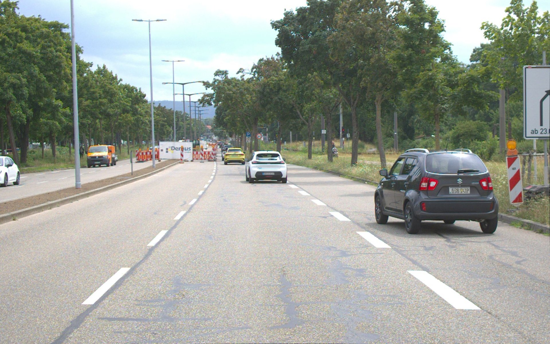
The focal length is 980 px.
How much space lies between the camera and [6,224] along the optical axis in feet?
64.5

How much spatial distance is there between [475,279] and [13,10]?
231 ft

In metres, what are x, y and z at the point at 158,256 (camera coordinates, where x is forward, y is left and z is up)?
(14.33, 1.68, -1.28)

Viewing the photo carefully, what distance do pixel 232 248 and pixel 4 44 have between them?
59.4 meters

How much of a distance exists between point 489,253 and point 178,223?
7.58 metres

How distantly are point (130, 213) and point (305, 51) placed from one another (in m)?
37.2

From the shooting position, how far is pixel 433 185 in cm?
1746

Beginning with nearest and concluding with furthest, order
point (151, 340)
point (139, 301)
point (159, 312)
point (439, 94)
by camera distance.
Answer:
point (151, 340) < point (159, 312) < point (139, 301) < point (439, 94)

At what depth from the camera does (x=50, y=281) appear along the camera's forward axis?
458 inches

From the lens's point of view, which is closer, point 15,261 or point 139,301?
point 139,301

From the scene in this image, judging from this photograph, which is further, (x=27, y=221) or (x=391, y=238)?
(x=27, y=221)

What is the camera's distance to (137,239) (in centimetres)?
1672

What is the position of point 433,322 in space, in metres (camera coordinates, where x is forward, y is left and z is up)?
(9.04, -1.48, -1.41)

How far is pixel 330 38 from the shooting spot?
57664 mm

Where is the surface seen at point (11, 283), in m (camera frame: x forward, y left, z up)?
(11.53, 3.07, -1.34)

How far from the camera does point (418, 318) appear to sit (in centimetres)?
924

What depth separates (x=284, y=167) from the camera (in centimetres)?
4330

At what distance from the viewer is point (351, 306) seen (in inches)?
392

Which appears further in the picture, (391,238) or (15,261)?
(391,238)

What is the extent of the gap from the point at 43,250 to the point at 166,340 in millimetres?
7434

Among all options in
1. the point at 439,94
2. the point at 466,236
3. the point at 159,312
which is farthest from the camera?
the point at 439,94

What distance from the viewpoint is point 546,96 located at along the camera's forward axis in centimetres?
2152

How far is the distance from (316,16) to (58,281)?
4930 cm
